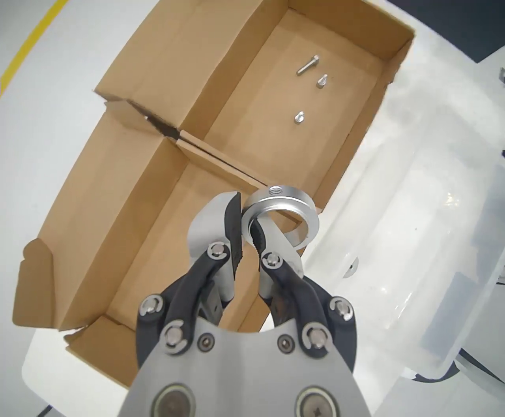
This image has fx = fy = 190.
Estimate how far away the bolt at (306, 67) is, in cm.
30.5
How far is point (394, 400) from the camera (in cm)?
29.9
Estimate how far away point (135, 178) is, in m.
0.24
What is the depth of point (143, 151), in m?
0.26
